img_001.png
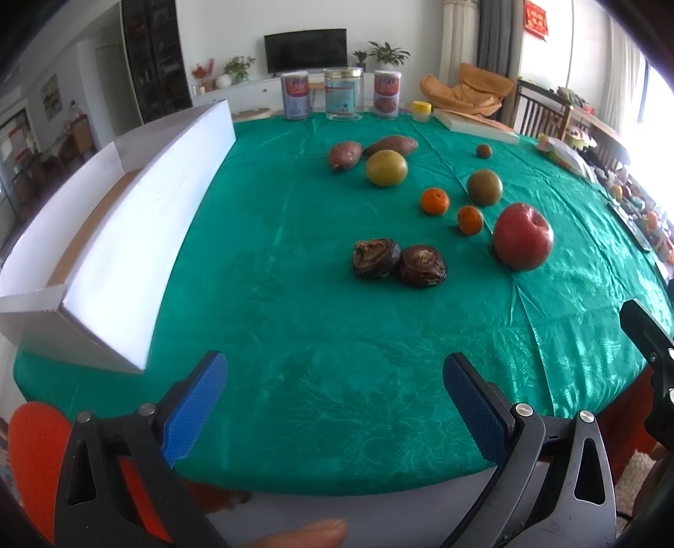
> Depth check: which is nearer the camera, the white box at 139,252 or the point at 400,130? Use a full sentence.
Between the white box at 139,252 and the point at 400,130, the one that comes first in depth is the white box at 139,252.
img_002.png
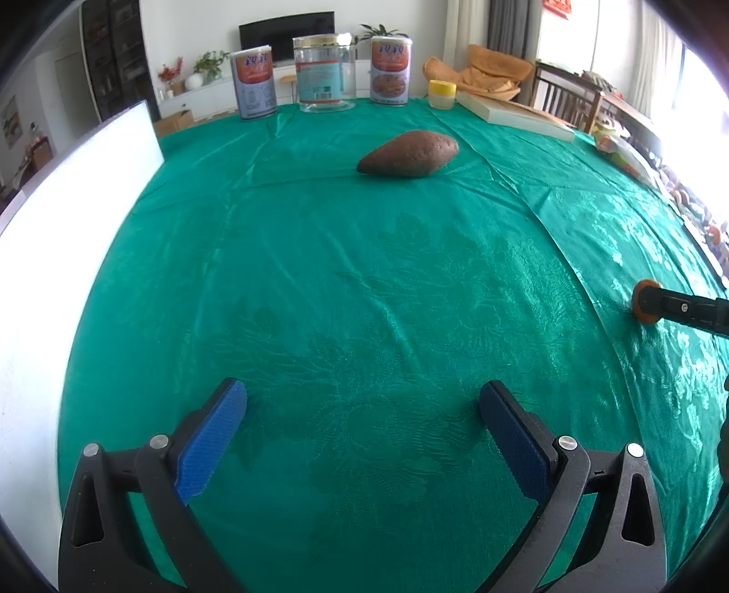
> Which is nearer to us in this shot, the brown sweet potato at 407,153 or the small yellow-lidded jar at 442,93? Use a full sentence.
Between the brown sweet potato at 407,153 and the small yellow-lidded jar at 442,93, the one closer to the camera is the brown sweet potato.
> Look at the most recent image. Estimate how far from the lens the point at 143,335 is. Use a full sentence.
The distance from the camera to the point at 143,335 is 127mm.
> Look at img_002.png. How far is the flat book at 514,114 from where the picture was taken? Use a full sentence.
Relative to the camera, the flat book at 514,114 sits at a depth of 333mm.
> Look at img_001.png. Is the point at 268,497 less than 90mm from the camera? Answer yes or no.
No.
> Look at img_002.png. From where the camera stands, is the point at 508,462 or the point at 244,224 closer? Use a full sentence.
Depth-wise, of the point at 508,462 and the point at 244,224, the nearer is the point at 508,462.
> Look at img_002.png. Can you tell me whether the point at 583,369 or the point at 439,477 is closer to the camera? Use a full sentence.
The nearer to the camera, of the point at 583,369 and the point at 439,477, is the point at 439,477.
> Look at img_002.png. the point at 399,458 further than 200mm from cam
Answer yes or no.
No.
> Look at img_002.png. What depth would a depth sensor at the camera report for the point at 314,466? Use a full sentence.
From the lens, the point at 314,466 is about 95mm away.
